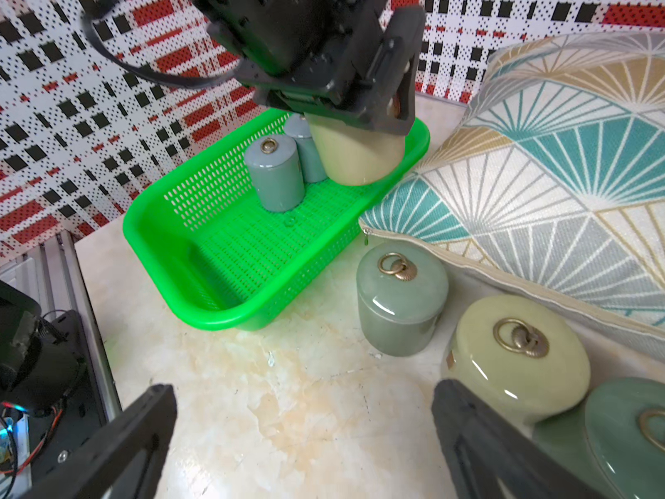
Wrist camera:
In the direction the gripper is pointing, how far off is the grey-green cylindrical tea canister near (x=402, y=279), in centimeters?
Roughly 14.4 centimeters.
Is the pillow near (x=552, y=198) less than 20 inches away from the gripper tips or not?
Yes.
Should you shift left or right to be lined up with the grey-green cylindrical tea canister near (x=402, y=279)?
Right.
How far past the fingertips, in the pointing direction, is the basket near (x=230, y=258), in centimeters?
Roughly 30.0 centimeters.
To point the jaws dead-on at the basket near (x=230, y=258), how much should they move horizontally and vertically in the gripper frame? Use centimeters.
10.5 centimeters left / 11.4 centimeters down.
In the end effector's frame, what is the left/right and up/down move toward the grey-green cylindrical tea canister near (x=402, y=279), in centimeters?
8.9 centimeters right / 4.6 centimeters down.
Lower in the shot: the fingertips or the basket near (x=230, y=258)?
The fingertips.
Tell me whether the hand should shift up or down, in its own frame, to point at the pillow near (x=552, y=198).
Up.
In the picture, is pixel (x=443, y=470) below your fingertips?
Yes.
